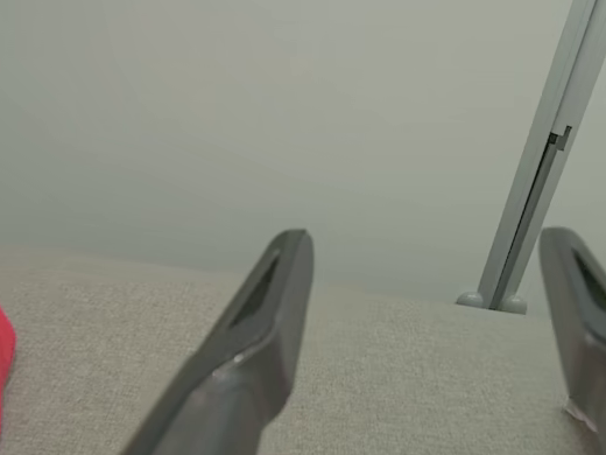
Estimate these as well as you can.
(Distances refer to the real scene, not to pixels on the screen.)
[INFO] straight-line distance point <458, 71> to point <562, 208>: 25 cm
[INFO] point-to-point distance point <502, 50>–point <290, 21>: 25 cm
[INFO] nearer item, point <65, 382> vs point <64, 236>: point <65, 382>
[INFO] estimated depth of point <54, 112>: 69 cm
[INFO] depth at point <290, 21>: 65 cm
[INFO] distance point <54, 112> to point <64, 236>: 15 cm
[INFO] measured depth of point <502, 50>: 65 cm
